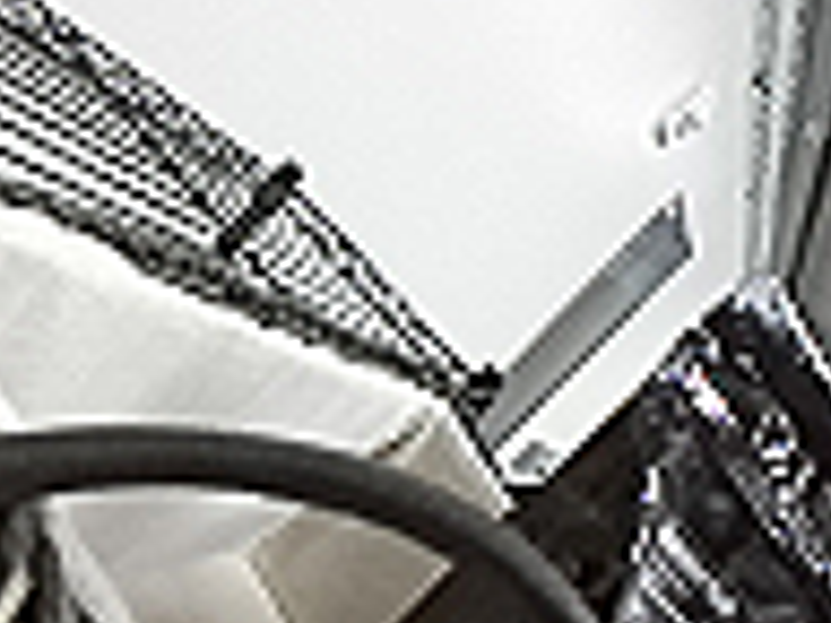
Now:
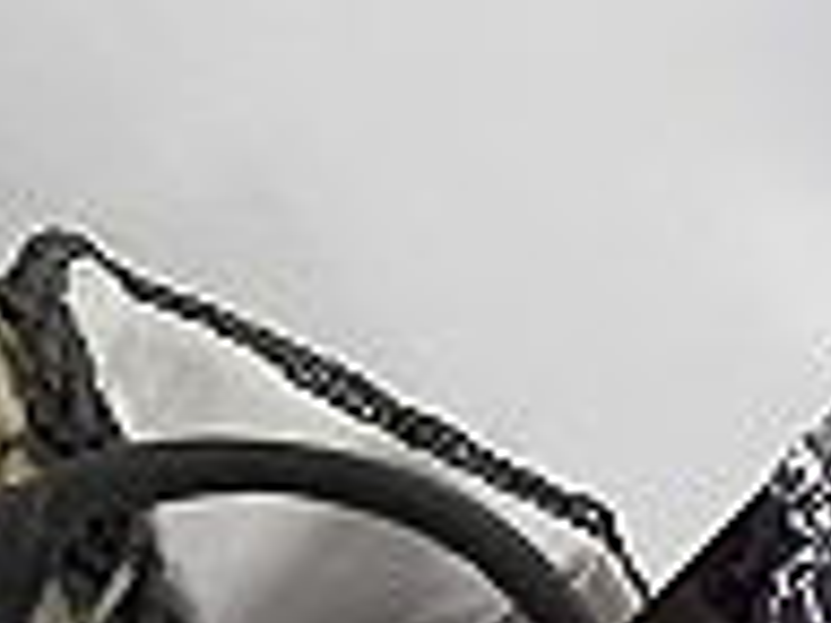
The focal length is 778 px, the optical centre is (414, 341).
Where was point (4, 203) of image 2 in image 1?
out of view
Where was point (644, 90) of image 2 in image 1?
out of view
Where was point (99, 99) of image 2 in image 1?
out of view
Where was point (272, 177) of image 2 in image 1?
out of view
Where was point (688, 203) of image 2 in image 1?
out of view
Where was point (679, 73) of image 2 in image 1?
out of view
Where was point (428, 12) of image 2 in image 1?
out of view
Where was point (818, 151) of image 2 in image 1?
out of view
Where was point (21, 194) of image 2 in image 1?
out of view
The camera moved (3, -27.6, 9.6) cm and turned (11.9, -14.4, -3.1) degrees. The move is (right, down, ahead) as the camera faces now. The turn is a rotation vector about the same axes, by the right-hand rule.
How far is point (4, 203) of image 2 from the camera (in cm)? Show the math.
Match in image 1: out of view, so can't triangulate
Depth by eye ≈ 38.1 cm
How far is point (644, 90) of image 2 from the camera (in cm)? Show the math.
Match in image 1: out of view, so can't triangulate
Depth by eye ≈ 53.5 cm
